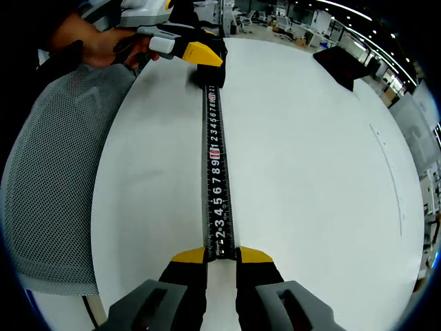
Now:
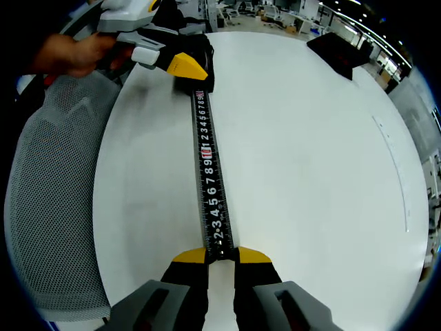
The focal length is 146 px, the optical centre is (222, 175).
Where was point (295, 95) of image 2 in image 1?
[298, 101]
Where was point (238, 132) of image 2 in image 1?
[244, 127]
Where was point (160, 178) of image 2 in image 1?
[166, 162]
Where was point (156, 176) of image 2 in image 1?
[163, 159]
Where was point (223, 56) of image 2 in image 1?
[234, 61]
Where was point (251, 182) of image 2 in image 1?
[253, 172]
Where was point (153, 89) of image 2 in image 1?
[165, 84]
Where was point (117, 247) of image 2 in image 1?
[113, 228]
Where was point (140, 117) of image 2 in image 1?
[151, 107]
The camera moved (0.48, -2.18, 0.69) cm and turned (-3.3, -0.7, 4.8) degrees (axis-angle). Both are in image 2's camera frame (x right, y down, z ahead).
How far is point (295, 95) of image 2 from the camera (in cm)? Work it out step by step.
Match in image 1: (298, 101)
Lens distortion: too large to triangulate
Depth: about 18.6 cm
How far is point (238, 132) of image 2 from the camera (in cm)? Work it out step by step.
Match in image 1: (244, 127)
Lens distortion: small
Corrected for the turn = (244, 127) rotated by (3.3, 0.7, -4.8) degrees = (242, 116)
Disparity in y = 116 - 132 = -16 px
Pixels from centre = 116 - 175 = -59 px
Depth = (focal length * move down - pixels from centre * move ahead) / disparity = (146 * (-2.18) - (-59) * 0.69) / (-16) = (-318.28 - (-40.71)) / (-16) = -277.57 / (-16) = 17.3 cm
